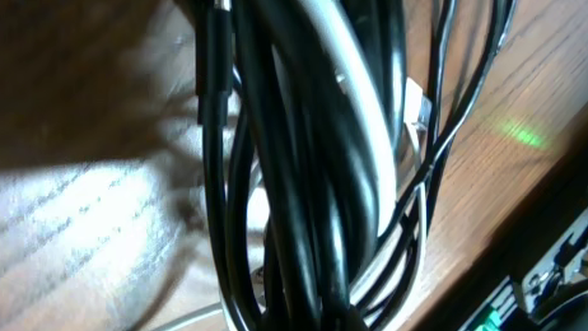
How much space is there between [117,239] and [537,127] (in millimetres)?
230

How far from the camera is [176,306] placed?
14.5 centimetres

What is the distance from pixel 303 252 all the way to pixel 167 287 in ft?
0.249

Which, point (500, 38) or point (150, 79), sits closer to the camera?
point (150, 79)

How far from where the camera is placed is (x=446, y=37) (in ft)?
0.516

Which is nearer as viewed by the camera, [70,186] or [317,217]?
[317,217]

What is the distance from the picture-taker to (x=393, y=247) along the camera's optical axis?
0.187 m

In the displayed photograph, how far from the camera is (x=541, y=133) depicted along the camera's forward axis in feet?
0.791

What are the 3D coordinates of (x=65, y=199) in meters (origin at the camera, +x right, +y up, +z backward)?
(-0.059, -0.009, -0.109)

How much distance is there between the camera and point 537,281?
267 mm

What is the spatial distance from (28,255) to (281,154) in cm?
7.7

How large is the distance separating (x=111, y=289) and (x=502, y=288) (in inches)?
9.66

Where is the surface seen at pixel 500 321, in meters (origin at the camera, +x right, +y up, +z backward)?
(0.152, -0.114, -0.291)

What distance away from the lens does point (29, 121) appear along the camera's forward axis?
0.097 m

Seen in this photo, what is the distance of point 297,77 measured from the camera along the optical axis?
8.0 cm

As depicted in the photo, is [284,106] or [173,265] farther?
[173,265]

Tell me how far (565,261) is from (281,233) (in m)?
0.269

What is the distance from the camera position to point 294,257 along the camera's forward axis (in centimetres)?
8.1

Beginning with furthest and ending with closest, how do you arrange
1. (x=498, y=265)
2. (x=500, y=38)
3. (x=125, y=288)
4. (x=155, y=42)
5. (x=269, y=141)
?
(x=498, y=265), (x=500, y=38), (x=125, y=288), (x=155, y=42), (x=269, y=141)

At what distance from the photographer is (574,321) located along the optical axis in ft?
3.720

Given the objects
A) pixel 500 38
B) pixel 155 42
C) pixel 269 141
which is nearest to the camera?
pixel 269 141

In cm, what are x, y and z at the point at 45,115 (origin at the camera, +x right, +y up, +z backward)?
(-5.7, 1.2, -9.8)
